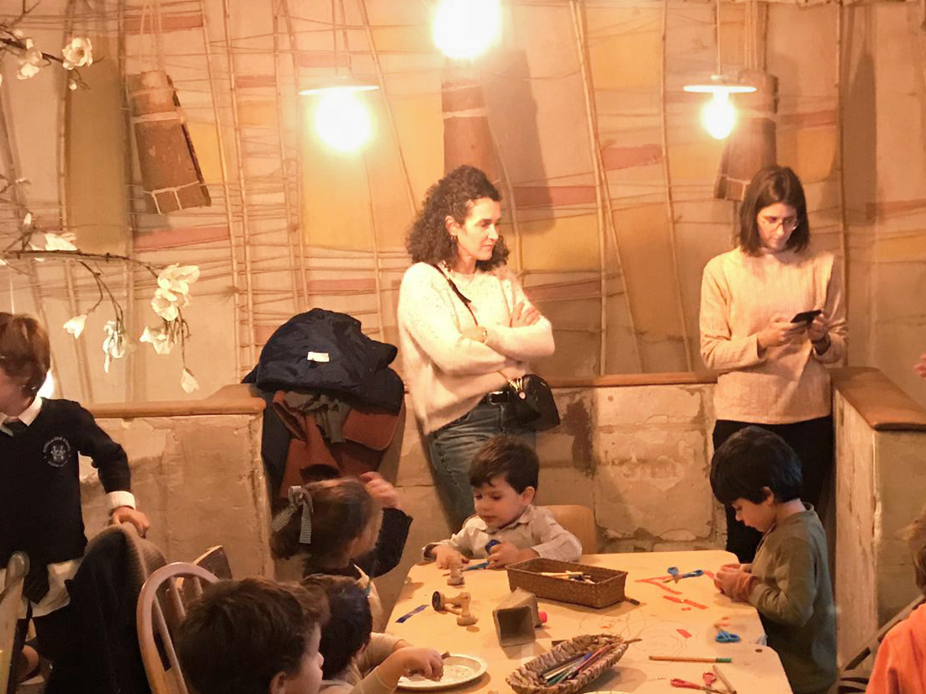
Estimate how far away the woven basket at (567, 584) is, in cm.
299.6
